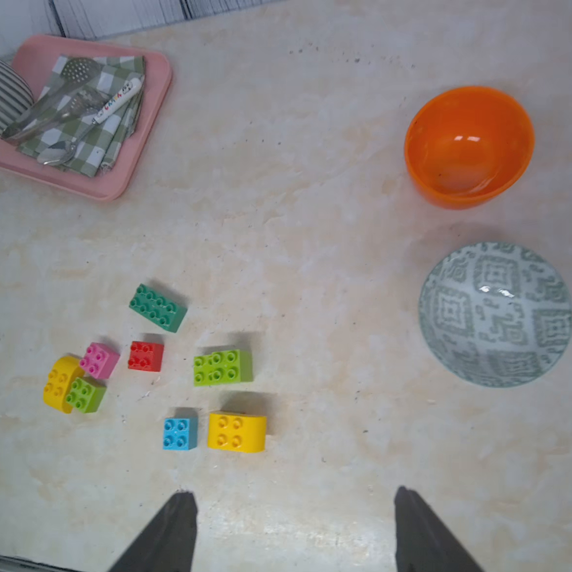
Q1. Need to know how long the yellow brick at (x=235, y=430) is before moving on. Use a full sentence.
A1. Lengthwise, the yellow brick at (x=235, y=430) comes in at around 0.059 meters.

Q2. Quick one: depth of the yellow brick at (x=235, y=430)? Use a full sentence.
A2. The depth of the yellow brick at (x=235, y=430) is 0.325 meters.

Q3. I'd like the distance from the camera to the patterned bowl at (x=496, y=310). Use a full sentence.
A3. The patterned bowl at (x=496, y=310) has a depth from the camera of 0.306 meters.

